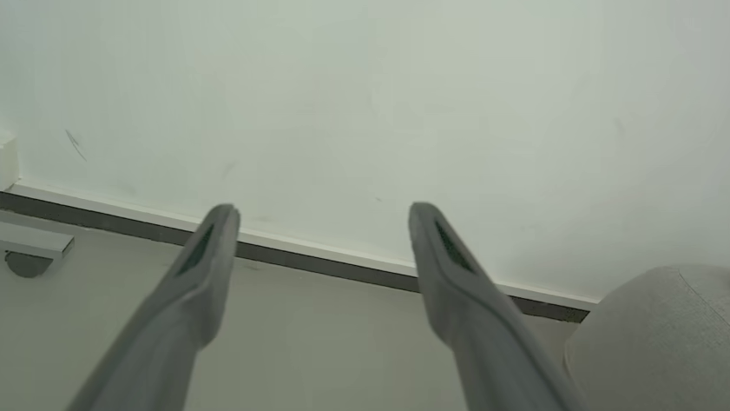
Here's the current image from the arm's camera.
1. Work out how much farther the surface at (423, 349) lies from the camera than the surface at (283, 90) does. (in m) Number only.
0.130
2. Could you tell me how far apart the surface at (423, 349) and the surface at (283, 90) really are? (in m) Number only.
0.511
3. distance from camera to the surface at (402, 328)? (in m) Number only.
0.810
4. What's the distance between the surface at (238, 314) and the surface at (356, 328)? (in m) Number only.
0.212
